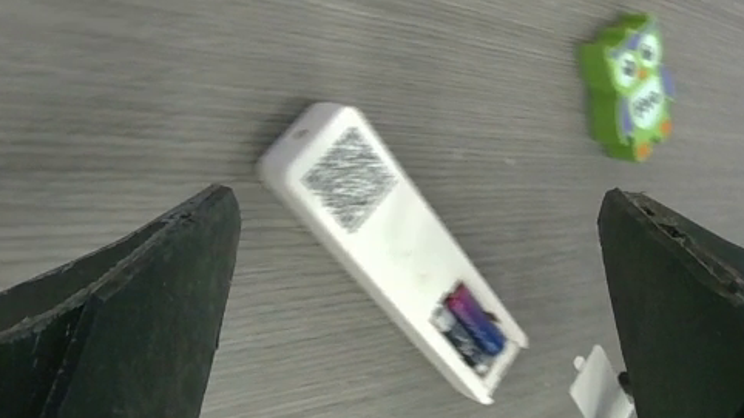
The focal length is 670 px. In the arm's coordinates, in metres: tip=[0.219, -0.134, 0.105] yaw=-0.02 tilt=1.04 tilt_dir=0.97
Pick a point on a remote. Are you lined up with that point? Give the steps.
Remote: pixel (383, 244)
Going straight down, the gripper lands at: (234, 163)
Offset right in the picture ≈ 0.046 m
Offset up in the picture ≈ -0.031 m
Picture right, in the arm's axes = (cos(yaw), sin(yaw)) = (cos(-0.02), sin(-0.02)) = (1.000, -0.020)
Picture up, in the arm's axes = (-sin(yaw), cos(yaw)) = (0.020, 1.000)
Move = offset right · picture right + offset up · picture up = 0.046 · (1.000, -0.020) + (-0.031) · (0.020, 1.000) = (0.045, -0.032) m
Goal = tip + move = (0.219, -0.134) + (0.045, -0.032) = (0.264, -0.166) m
Distance to move = √(0.045² + (-0.032)²) = 0.055 m
Lined up (within 0.02 m)? 0.055 ≥ 0.02, so no
